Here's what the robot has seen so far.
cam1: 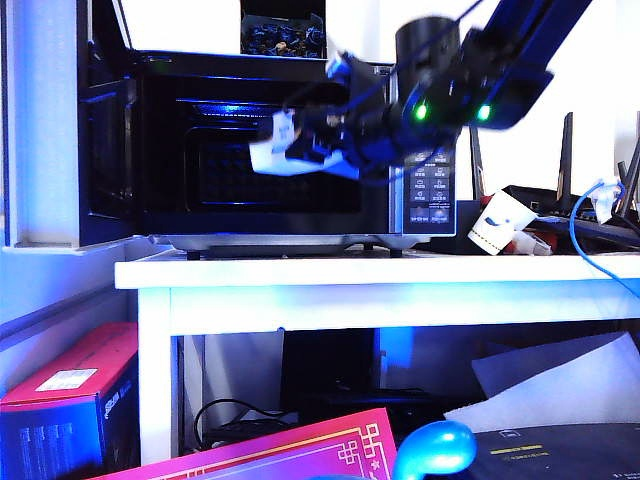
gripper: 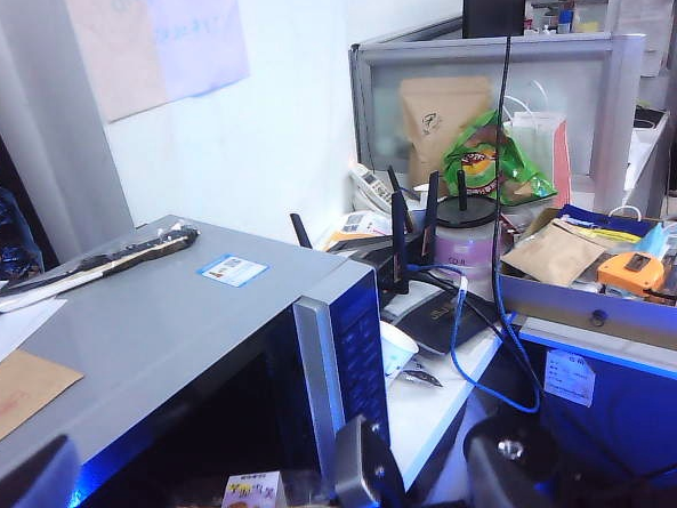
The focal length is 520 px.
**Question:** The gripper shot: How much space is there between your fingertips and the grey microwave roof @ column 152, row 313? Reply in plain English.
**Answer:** Straight-line range from the fingertips to the grey microwave roof @ column 152, row 313: 404 mm.

